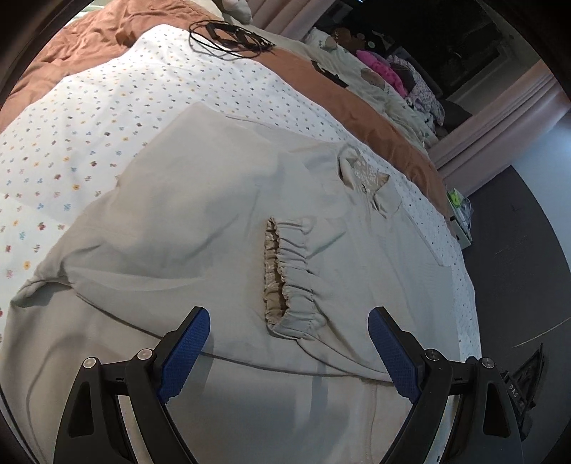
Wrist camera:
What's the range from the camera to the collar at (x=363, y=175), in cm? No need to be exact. approximately 41 centimeters
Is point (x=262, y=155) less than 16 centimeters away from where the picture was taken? no
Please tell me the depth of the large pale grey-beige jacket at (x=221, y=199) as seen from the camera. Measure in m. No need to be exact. approximately 0.19 meters
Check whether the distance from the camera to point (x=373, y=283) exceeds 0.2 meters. yes
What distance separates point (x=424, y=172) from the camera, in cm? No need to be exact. approximately 57 centimeters
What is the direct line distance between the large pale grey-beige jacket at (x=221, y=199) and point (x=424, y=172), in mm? approximately 659 millimeters
